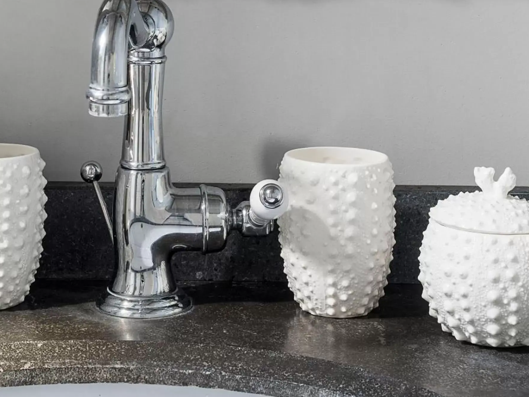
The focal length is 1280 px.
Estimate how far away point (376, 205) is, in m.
0.899
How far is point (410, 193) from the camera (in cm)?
98.0
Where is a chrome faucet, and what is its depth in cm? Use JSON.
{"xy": [145, 168], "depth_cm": 92.2}
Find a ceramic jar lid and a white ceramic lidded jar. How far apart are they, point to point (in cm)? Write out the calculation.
Ceramic jar lid: at (491, 208), depth: about 86.4 cm
White ceramic lidded jar: at (488, 264), depth: about 84.8 cm
Offset across the image: about 3.6 cm
Depth offset = 86.4 - 84.8 = 1.6 cm
Distance = sqrt(offset across the image^2 + depth offset^2) = sqrt(3.6^2 + 1.6^2) = 3.9 cm
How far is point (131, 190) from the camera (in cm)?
92.2
